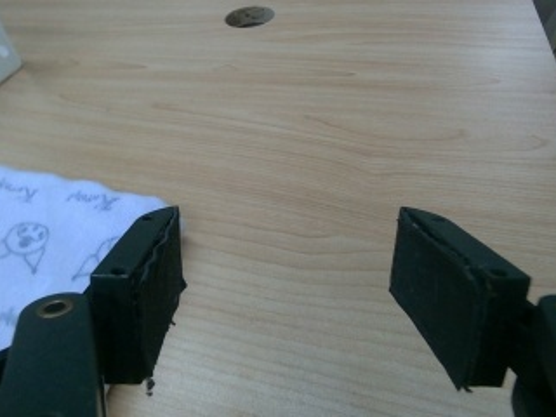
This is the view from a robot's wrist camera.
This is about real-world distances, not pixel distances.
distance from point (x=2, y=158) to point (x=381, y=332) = 26.7 centimeters
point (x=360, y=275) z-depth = 17.4 centimeters
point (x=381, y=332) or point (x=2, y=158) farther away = point (x=2, y=158)
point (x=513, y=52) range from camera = 28.7 centimeters
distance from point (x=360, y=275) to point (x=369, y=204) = 4.4 centimeters
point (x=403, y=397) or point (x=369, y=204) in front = point (x=403, y=397)
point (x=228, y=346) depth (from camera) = 15.6 centimeters
